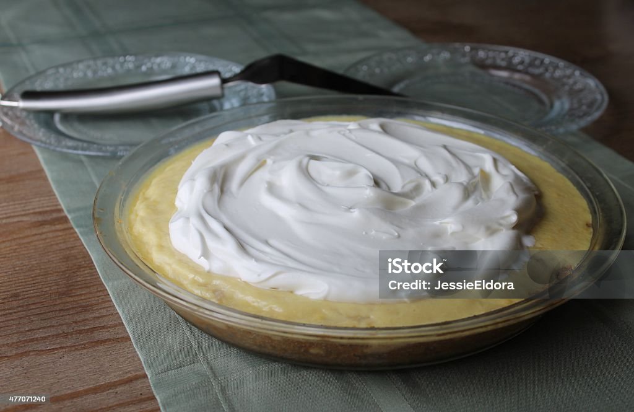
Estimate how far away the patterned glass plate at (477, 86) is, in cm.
90.9
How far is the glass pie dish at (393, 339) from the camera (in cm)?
63.7
